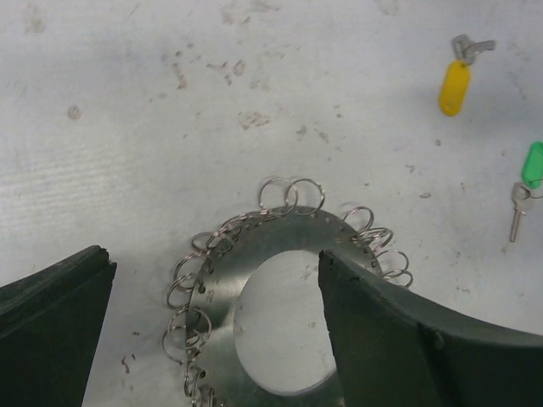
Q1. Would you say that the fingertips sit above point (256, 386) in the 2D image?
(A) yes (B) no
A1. (A)

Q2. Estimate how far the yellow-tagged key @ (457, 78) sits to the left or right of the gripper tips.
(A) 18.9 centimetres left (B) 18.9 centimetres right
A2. (B)

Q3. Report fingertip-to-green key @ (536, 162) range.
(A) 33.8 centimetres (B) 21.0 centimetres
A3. (A)

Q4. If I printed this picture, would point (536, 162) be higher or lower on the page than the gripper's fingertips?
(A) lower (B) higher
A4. (B)

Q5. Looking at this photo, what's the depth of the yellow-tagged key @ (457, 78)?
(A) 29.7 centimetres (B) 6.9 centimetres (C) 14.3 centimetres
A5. (A)

